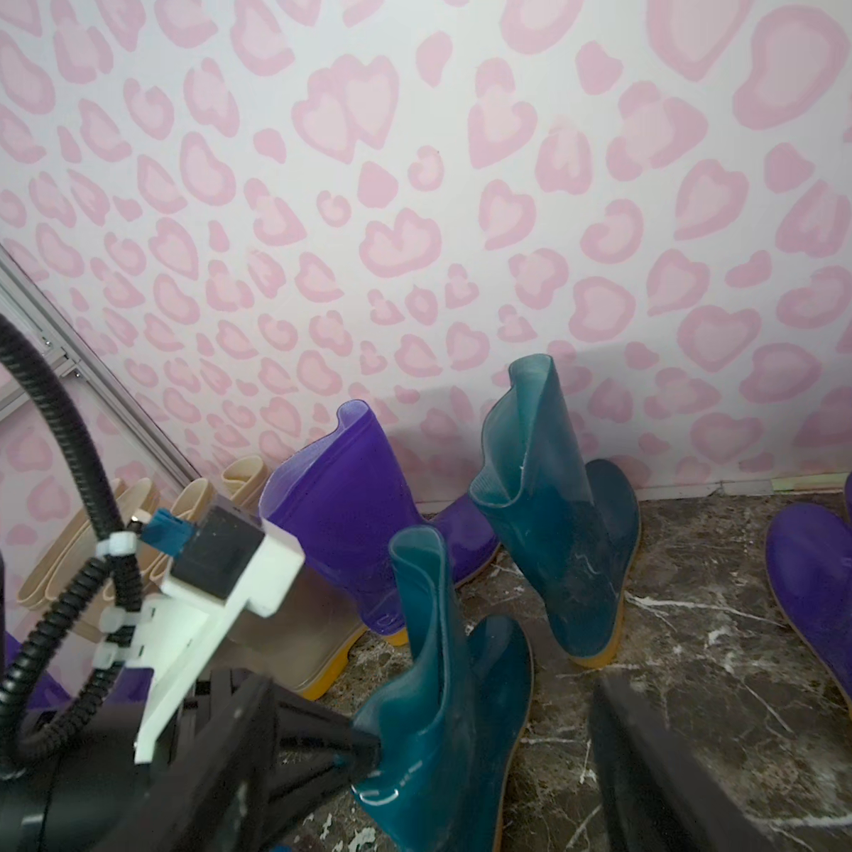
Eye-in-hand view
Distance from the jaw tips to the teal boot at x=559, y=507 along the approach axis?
245 millimetres forward.
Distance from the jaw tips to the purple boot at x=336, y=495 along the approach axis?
340 millimetres forward.
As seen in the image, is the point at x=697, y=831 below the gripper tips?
Yes.
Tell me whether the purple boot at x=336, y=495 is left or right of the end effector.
Left, judging by the image.
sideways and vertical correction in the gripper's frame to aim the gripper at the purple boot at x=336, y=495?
Move 96 millimetres left and 184 millimetres down.
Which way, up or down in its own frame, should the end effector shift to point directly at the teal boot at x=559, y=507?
Shift down.
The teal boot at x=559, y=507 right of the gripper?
Yes
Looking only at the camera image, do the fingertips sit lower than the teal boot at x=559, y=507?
Yes.
